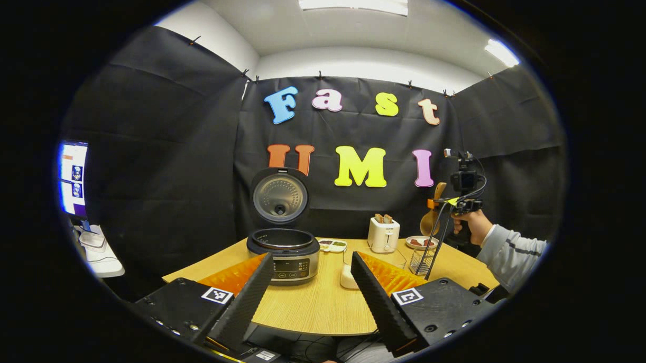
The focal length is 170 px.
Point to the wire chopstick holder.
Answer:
(422, 261)

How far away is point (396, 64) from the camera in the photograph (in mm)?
1181

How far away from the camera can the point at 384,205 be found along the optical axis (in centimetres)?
104.1

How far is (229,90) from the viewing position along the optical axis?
905 millimetres

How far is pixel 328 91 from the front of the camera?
1.130m

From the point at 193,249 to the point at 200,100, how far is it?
1015mm

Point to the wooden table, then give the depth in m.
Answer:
(310,306), 0.310 m

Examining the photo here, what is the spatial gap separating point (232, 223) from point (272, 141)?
0.711m

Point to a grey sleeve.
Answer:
(510, 251)

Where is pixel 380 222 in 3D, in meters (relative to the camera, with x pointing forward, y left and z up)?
(0.750, -0.278, -0.224)

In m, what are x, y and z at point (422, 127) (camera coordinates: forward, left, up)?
(1.070, -0.769, 0.470)

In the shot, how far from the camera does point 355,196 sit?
1.056 meters

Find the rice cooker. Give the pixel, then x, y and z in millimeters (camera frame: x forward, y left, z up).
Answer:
(284, 254), at (384, 98, -211)

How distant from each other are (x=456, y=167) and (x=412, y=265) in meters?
0.992

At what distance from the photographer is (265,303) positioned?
0.985 ft

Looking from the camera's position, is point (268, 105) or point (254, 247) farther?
point (268, 105)

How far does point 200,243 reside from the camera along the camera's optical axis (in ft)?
2.445

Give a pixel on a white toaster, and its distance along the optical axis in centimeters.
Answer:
(384, 234), 67.9 centimeters

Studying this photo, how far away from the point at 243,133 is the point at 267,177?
74.1cm

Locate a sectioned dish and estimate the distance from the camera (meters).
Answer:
[333, 246], 0.771 meters

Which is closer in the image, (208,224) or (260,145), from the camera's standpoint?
(208,224)

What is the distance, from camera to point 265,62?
1.285m

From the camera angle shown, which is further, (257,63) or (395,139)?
(257,63)
